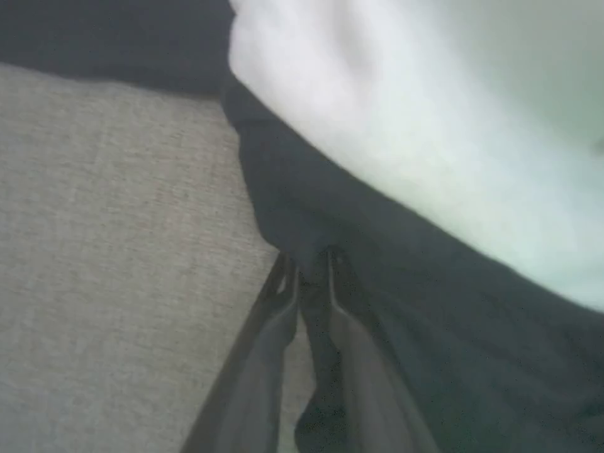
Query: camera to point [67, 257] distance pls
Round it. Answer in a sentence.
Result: From where the picture was taken, point [67, 257] is about 9 cm away.
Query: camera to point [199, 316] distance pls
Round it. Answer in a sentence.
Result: From where the picture was taken, point [199, 316] is about 9 cm away.
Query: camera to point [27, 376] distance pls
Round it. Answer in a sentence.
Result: From where the picture was taken, point [27, 376] is about 9 cm away.
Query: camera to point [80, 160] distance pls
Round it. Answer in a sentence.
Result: From where the picture was taken, point [80, 160] is about 10 cm away.
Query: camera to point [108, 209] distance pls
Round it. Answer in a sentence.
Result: From where the picture was taken, point [108, 209] is about 9 cm away.
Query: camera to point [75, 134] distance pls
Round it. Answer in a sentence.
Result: From where the picture was taken, point [75, 134] is about 10 cm away.
